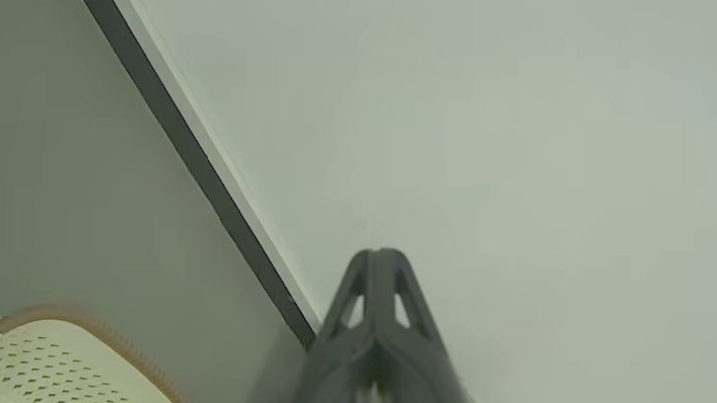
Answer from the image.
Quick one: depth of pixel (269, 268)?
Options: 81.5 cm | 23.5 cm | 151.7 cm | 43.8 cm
81.5 cm
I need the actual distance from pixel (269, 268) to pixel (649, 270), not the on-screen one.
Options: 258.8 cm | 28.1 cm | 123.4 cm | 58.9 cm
58.9 cm
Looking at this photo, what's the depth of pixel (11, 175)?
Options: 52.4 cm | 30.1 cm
52.4 cm
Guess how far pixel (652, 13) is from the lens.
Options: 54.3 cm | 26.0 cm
54.3 cm
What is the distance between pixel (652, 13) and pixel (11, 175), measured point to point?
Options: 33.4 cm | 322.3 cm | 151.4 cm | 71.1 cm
71.1 cm
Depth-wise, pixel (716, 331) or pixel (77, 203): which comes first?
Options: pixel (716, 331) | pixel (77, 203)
pixel (77, 203)
